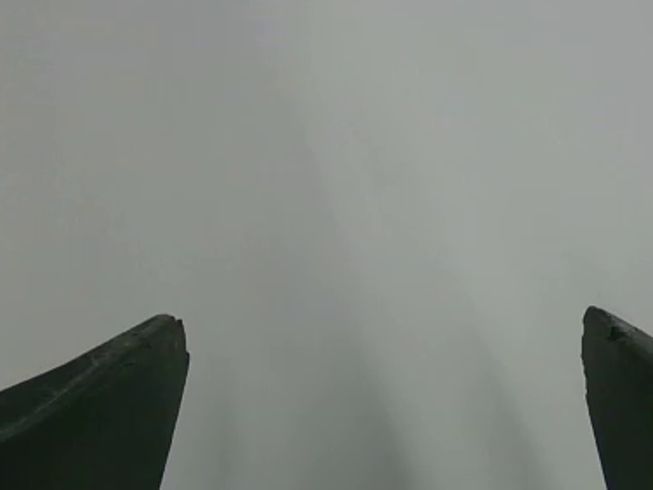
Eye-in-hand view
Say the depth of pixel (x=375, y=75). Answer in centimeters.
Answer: Somewhere near 32.5 cm.
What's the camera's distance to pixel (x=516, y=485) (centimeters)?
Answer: It's 21.4 cm away.
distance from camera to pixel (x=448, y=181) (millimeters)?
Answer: I'd estimate 284 mm.
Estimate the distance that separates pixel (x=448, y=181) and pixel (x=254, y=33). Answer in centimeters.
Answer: It's about 13.9 cm.
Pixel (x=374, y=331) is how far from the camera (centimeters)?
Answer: About 25.0 cm.
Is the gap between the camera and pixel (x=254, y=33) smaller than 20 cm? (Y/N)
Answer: N
